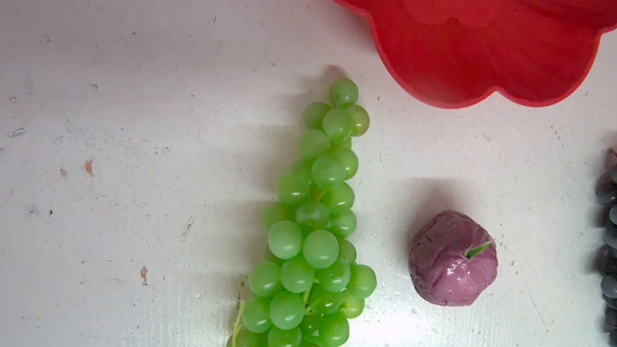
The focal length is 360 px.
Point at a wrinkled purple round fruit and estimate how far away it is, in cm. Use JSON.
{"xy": [451, 252], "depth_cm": 21.9}
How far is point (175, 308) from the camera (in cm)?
22.0
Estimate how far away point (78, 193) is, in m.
0.197
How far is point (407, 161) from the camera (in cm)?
25.5
